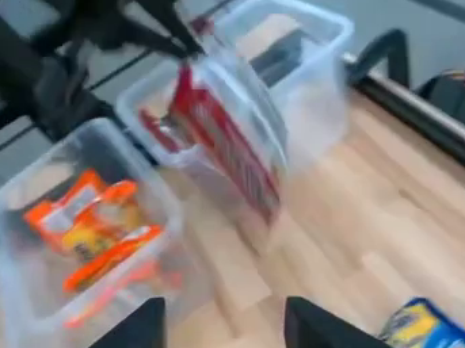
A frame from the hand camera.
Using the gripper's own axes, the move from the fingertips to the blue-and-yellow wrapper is 18.9 cm to the right, 15.4 cm down and 23.0 cm forward.
